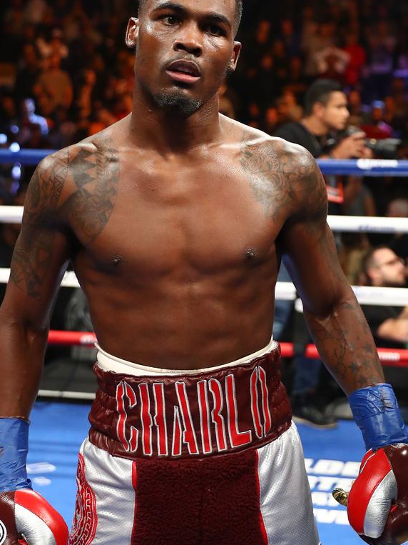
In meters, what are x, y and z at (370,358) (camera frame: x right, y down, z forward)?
(0.29, 0.15, 1.55)

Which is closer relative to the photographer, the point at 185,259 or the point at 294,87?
the point at 185,259

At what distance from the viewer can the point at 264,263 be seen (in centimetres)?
146

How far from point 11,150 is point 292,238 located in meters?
2.15

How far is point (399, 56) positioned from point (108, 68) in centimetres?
268

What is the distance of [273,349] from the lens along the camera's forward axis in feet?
4.97

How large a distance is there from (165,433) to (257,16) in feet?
28.8

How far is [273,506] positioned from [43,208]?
0.61 m

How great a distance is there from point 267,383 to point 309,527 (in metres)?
0.25

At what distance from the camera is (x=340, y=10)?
28.0 ft

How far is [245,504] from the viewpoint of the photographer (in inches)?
55.3

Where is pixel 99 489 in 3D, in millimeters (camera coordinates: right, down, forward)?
(-167, 346, 1431)

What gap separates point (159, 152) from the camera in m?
1.48

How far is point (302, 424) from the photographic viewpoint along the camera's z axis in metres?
3.69

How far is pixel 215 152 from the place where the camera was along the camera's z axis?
1.50m

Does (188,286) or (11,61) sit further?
(11,61)

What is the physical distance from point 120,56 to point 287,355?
5.54 meters

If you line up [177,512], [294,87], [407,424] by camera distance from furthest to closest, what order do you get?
[294,87], [407,424], [177,512]

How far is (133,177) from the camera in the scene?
1462 mm

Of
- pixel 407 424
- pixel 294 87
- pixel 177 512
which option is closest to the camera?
pixel 177 512

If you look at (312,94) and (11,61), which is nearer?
(312,94)

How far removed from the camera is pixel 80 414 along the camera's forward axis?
12.5 ft

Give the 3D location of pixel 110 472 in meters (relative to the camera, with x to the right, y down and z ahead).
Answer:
(-0.15, 0.32, 1.42)
